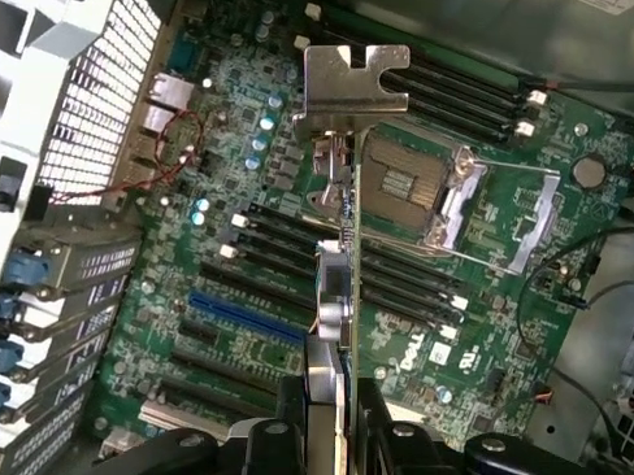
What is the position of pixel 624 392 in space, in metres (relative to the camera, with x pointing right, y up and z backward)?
(0.212, -0.107, -0.358)

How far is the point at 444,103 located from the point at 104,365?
28.3cm

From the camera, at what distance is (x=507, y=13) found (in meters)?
0.271

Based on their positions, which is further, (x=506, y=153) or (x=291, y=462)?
(x=506, y=153)

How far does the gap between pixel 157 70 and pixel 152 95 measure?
0.017 m

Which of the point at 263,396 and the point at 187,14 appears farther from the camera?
the point at 263,396

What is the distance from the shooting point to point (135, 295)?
33.4 cm

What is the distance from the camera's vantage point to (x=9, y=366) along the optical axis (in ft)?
0.703

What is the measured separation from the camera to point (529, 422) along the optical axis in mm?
359

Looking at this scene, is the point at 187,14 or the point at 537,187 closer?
the point at 187,14

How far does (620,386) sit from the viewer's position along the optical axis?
361mm

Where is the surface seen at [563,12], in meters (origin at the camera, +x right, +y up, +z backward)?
(0.116, 0.107, -0.251)

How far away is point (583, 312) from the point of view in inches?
14.13

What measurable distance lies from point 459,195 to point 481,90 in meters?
0.069

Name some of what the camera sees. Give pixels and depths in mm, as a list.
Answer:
- motherboard [250, 365]: 337 mm

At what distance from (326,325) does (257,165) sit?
0.192 m

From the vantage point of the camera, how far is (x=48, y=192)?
0.201 m

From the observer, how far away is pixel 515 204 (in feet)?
1.108
